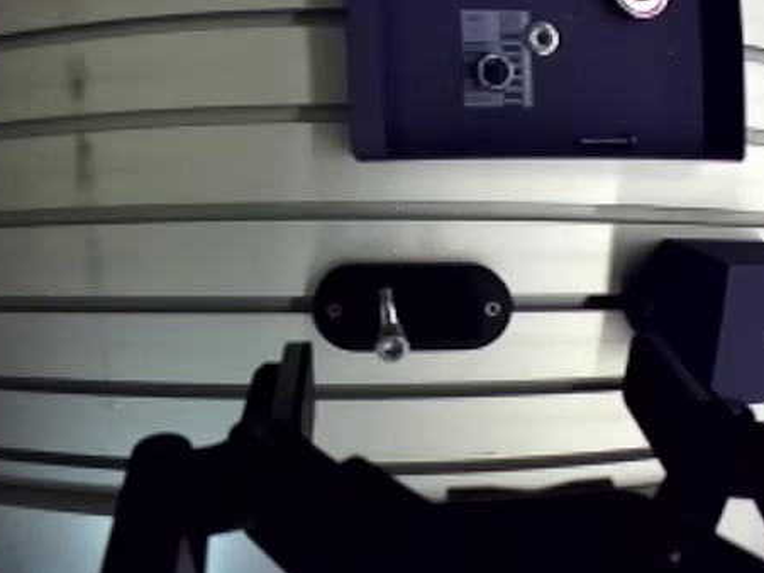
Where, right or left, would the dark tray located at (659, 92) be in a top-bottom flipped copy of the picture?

Right

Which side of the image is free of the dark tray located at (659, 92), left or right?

Left

